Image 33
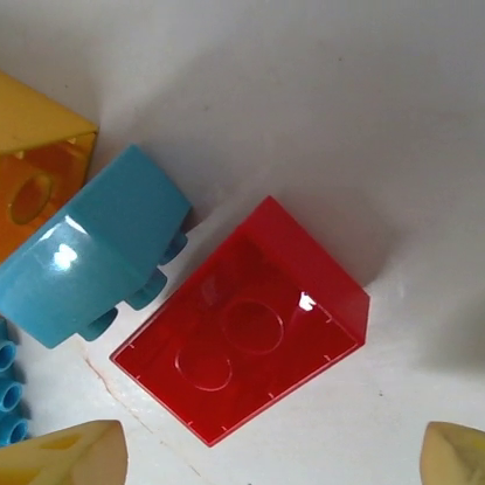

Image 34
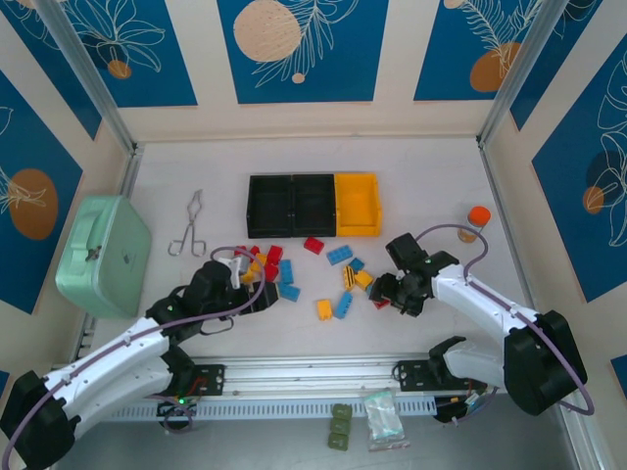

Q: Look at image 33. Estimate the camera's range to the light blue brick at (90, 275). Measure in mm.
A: 83
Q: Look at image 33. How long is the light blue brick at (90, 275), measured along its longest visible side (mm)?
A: 43
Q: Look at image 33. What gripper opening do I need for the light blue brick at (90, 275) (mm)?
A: 19
